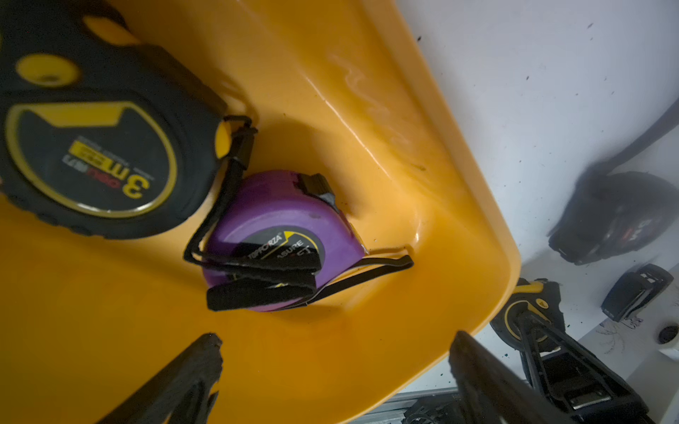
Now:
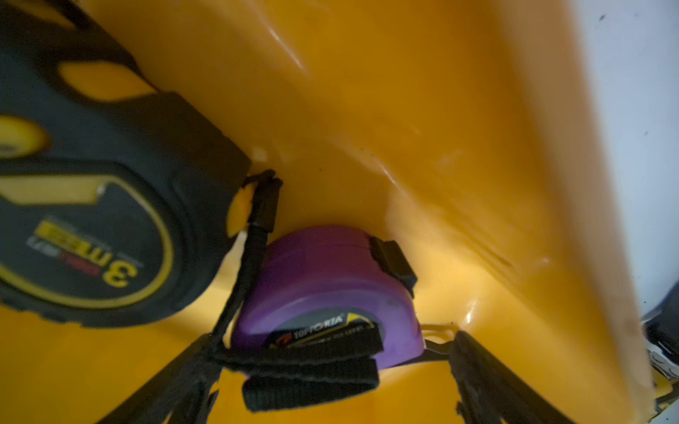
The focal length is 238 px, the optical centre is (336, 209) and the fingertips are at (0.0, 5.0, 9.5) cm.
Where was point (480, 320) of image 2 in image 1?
[425, 239]
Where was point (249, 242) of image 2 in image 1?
[229, 172]
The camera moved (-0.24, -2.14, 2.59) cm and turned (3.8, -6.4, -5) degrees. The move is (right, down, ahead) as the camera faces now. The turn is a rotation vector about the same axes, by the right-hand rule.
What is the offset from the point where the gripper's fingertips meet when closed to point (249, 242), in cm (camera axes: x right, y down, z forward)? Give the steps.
In image 1: (229, 172)
Lens distortion: small, but non-square pixels can throw off triangulation
Estimated depth ≈ 7.8 cm
Right of the camera = (x − centre x) × depth / focal length = (249 − 336) × 7.8 / 238 = -2.9 cm
Down from the camera = (y − centre y) × depth / focal length = (242 − 209) × 7.8 / 238 = 1.1 cm
Offset = (right, down, depth) − fingertips = (-2.9, 1.1, 7.8) − (0.0, 5.0, 9.5) = (-2.9, -3.9, -1.7) cm
Is that point where the fingertips would close? no
